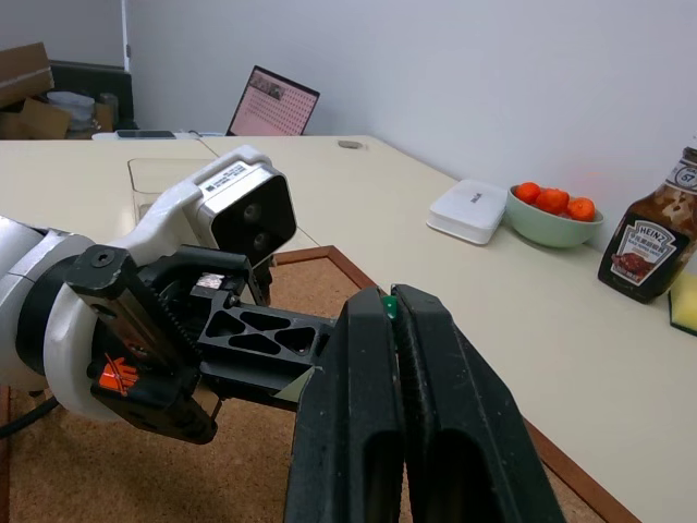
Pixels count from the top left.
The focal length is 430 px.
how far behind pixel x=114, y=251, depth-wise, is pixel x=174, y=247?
56 mm
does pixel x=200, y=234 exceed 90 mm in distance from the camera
yes
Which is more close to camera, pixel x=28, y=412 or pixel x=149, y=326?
pixel x=149, y=326
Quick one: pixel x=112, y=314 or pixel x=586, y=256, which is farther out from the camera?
pixel x=586, y=256
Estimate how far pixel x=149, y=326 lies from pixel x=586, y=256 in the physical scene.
616 mm
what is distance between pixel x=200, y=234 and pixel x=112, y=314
68 mm
